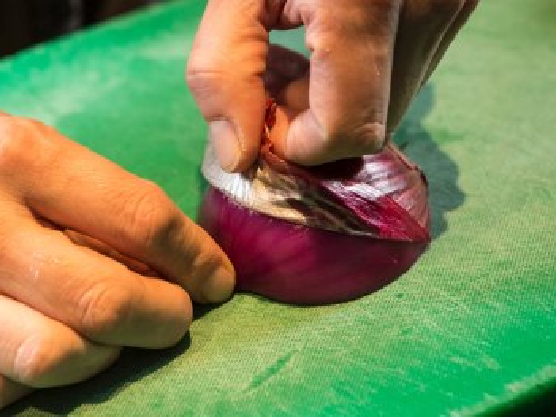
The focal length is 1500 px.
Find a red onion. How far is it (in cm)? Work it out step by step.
Pixel: (319, 224)
Edge pixels: (203, 227), (428, 222)
Apparent span = √((428 - 203)² + (227 - 222)²) = 225 px
Real span ≈ 8.0 cm
Depth = focal length × real span / apparent span = 1500 × 8.0 / 225 = 53.3 cm
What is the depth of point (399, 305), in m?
0.524
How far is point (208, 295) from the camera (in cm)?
53.5
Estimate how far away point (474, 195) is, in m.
0.574
